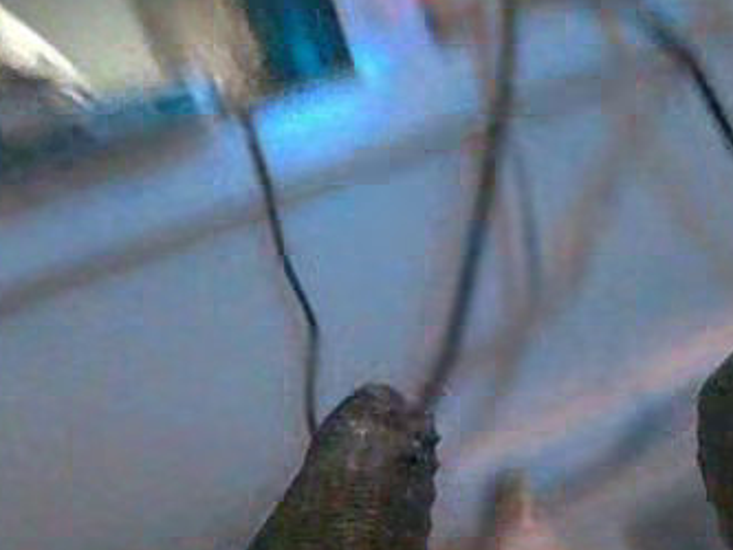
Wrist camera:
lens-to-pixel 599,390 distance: 48cm
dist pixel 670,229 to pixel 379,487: 43cm
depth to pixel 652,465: 46cm
